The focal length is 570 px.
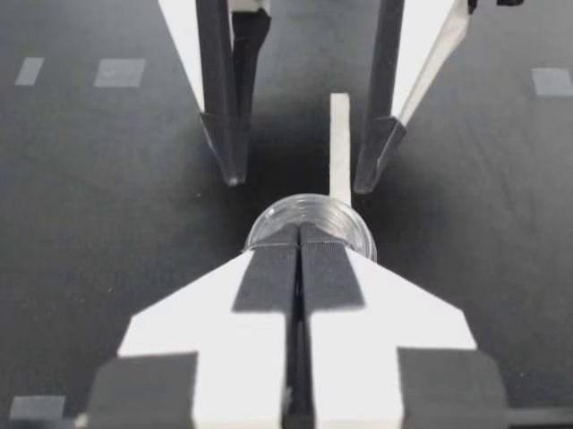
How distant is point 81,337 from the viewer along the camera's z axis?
0.21 meters

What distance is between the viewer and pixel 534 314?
213 mm

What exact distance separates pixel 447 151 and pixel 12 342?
0.19m

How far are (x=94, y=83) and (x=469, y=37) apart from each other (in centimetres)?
18.7

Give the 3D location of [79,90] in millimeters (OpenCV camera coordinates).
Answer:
(-107, -58, 272)

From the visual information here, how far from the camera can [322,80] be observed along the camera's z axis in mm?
274

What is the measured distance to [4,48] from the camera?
0.29m

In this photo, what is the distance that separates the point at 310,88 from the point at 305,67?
1.4 cm

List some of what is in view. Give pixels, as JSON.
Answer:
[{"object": "cup", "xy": [312, 219]}]

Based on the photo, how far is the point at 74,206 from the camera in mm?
239

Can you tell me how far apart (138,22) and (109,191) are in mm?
104

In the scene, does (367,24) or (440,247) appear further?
(367,24)

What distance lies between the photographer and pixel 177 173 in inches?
9.72

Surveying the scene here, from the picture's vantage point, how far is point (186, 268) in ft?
0.73

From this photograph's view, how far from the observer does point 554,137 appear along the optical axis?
256 mm

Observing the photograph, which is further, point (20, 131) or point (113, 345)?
point (20, 131)

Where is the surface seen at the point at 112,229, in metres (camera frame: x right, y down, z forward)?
(-0.078, 0.007, 0.233)

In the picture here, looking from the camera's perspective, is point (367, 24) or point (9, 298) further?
point (367, 24)
